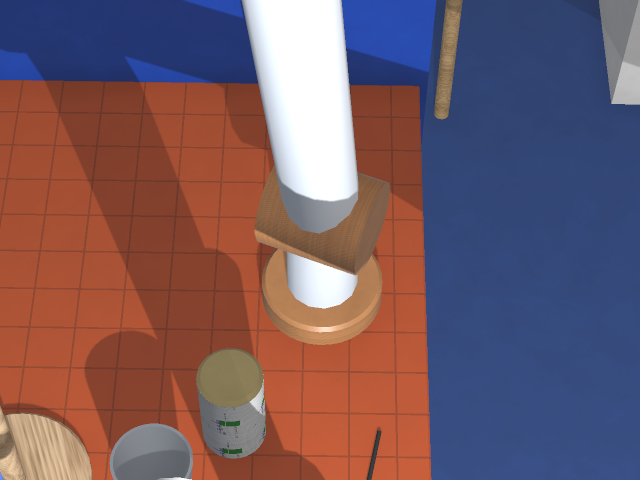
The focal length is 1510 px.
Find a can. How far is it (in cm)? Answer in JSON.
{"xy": [232, 402], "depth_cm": 146.7}
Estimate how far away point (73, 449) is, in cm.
155.6
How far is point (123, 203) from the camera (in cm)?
174.6
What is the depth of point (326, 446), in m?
1.575
